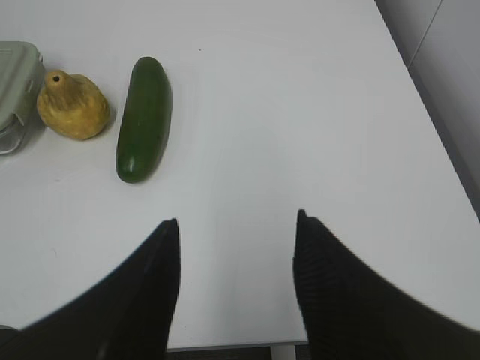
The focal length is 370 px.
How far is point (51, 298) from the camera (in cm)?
32.4
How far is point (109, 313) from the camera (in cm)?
7.0
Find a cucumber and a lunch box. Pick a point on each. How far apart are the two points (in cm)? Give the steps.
Cucumber: pixel (144, 118), depth ≈ 40.0 cm
Lunch box: pixel (16, 82), depth ≈ 39.3 cm
Gap across the image ≈ 13.7 cm
Depth gap = 40.0 − 39.3 = 0.7 cm
Distance = √(gap across the image² + depth gap²) = √(13.7² + 0.7²) = 13.7 cm
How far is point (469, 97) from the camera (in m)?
0.49
